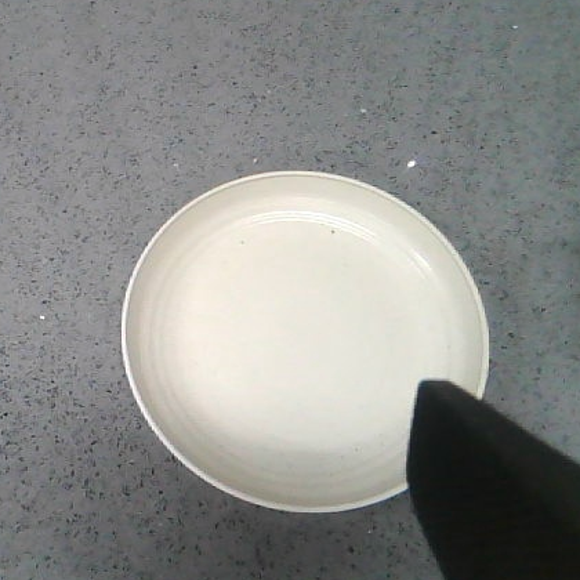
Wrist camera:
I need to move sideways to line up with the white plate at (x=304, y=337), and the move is 6.6 centimeters right.
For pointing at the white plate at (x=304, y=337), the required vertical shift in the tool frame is down.
